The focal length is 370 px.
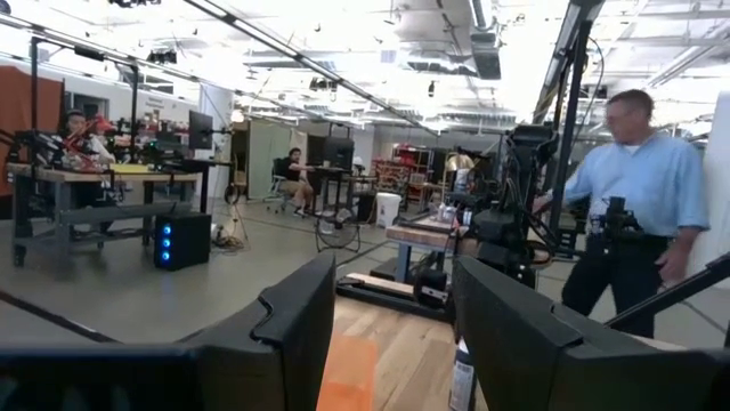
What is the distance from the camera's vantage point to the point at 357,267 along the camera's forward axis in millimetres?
3686

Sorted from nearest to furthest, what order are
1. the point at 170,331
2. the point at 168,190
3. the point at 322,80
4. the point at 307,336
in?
1. the point at 307,336
2. the point at 170,331
3. the point at 168,190
4. the point at 322,80

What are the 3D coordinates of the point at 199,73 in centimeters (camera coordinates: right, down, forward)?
(-236.0, -188.2, 513.6)

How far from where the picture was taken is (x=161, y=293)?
2.683m

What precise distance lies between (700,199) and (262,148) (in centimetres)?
460.9

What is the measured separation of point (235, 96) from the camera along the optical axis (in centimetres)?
536.2

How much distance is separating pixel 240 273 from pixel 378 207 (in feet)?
7.530

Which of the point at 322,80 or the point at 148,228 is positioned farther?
the point at 322,80

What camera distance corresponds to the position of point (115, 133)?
11.357 feet

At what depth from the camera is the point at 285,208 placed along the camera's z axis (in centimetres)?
567.3

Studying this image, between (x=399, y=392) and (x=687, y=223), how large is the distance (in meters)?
1.741

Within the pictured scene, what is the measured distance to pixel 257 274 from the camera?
10.822 feet

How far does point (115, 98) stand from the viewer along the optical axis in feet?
13.537

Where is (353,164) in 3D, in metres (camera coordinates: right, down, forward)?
(-0.206, -0.606, 5.192)

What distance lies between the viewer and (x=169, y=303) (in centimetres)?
256.9

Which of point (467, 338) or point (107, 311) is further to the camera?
point (107, 311)

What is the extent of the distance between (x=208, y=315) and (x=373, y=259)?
1.915 meters
